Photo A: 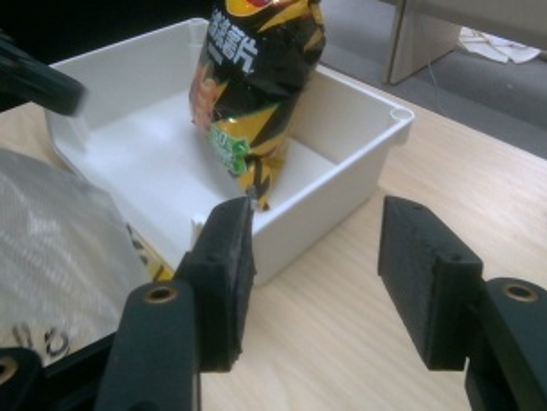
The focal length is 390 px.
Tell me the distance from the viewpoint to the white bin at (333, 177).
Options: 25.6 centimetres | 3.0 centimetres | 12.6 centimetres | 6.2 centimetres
25.6 centimetres

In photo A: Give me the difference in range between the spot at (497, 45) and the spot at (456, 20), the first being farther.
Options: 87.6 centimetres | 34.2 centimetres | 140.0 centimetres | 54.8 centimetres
54.8 centimetres

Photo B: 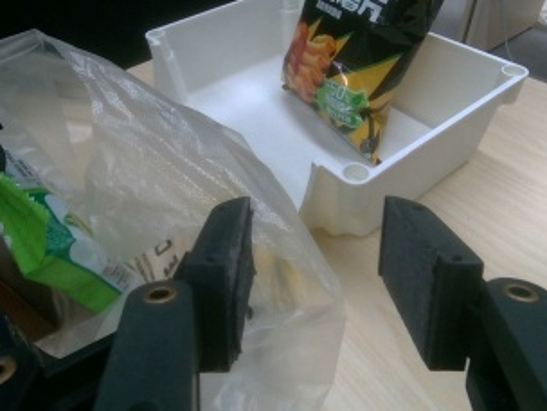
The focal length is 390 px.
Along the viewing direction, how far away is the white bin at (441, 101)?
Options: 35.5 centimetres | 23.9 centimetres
35.5 centimetres

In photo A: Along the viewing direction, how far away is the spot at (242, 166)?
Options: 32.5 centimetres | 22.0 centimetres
32.5 centimetres

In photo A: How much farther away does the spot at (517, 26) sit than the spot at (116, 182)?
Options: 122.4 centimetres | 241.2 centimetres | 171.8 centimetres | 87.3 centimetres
87.3 centimetres

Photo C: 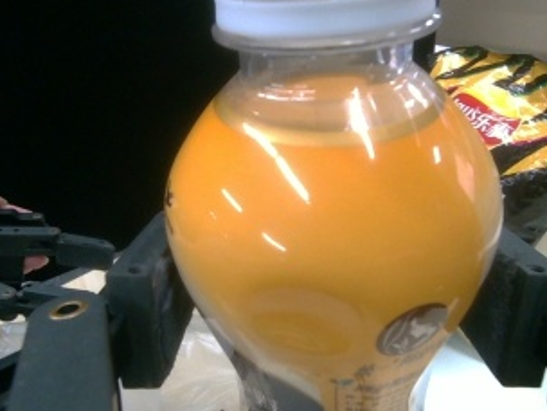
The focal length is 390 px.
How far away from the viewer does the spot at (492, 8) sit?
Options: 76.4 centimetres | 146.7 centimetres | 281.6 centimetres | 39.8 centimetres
146.7 centimetres

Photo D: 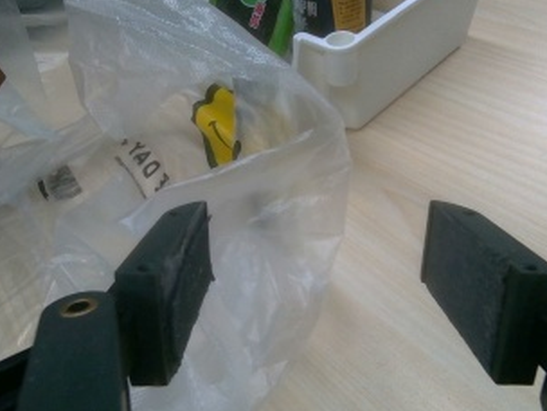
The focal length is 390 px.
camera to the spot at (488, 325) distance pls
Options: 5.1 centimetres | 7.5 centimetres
7.5 centimetres

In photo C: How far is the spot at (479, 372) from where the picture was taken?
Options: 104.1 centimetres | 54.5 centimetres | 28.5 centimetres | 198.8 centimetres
28.5 centimetres

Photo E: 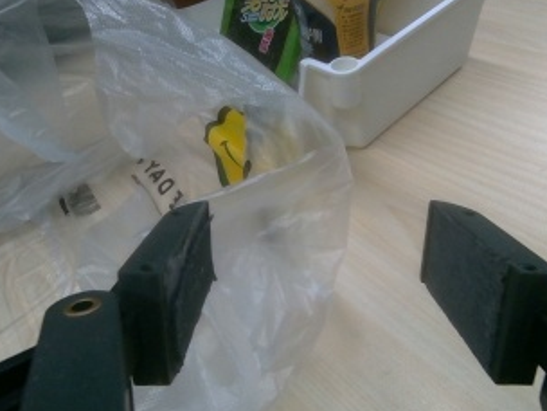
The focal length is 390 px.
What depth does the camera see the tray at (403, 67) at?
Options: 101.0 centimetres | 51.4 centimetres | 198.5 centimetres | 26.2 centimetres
26.2 centimetres

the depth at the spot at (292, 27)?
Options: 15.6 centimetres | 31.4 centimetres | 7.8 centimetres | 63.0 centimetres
31.4 centimetres

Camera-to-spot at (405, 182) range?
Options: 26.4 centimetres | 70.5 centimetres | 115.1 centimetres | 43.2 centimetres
26.4 centimetres

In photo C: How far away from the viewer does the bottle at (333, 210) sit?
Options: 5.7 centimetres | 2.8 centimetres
5.7 centimetres

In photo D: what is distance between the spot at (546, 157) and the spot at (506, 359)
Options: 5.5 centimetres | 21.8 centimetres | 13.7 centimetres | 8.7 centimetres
21.8 centimetres

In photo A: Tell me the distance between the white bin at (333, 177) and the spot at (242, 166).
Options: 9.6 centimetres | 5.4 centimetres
9.6 centimetres

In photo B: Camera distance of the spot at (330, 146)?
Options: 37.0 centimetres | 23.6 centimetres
37.0 centimetres

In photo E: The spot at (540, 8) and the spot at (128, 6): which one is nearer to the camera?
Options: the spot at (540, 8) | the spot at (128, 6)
the spot at (128, 6)

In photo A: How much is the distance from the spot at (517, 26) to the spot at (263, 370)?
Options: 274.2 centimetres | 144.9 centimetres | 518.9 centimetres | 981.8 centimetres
144.9 centimetres

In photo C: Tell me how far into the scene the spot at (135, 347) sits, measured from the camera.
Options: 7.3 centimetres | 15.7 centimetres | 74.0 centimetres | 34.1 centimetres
7.3 centimetres

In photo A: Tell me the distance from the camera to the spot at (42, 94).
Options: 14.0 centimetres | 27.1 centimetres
27.1 centimetres

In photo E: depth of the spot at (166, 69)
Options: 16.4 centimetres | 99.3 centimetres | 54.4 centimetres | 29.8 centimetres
16.4 centimetres

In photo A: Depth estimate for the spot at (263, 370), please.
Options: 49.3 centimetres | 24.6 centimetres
24.6 centimetres

